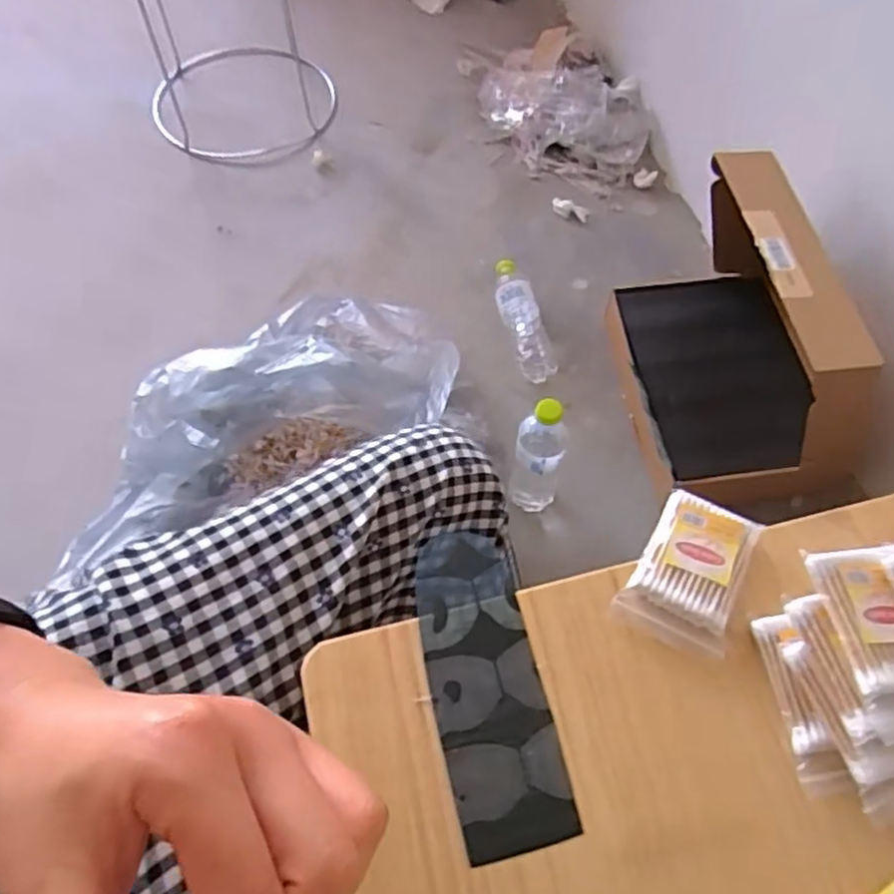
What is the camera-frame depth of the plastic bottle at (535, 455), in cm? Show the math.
Edges: (552, 397), (526, 512)
Real span across the line of sight ≈ 15.1 cm
Apparent span = √((552 − 526)² + (512 − 397)²) = 118 px
Focal length ≈ 720 px
Distance from the camera = focal length × real span ÷ apparent span = 720 × 15.1 ÷ 118 = 92.1 cm
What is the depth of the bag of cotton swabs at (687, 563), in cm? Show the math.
Edges: (724, 508), (664, 640)
Real span across the line of sight ≈ 8.6 cm
Apparent span = √((724 − 664)² + (640 − 508)²) = 145 px
Distance from the camera = focal length × real span ÷ apparent span = 720 × 8.6 ÷ 145 = 42.7 cm
